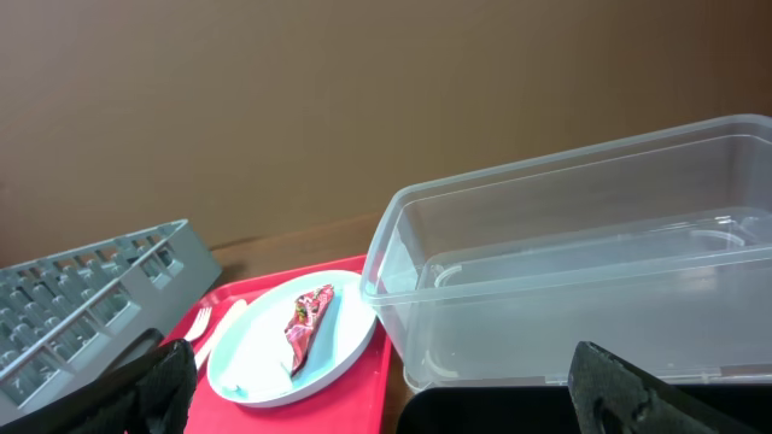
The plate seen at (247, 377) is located 13.2 in from the end effector's fingertips.
